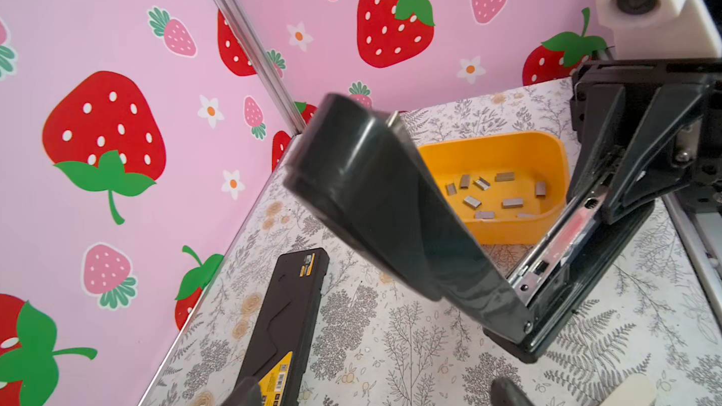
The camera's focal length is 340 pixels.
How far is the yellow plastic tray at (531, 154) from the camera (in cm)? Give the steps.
True size ≈ 16.6 cm
Edges: (490, 136), (504, 244)
Size in the image = √((504 - 490)² + (244 - 136)²) = 109 px
Distance from the camera = focal length × true size / size in the image = 340 × 16.6 / 109 = 51.8 cm
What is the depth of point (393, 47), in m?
0.757
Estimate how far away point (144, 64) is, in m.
0.594
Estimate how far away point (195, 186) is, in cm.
66.1
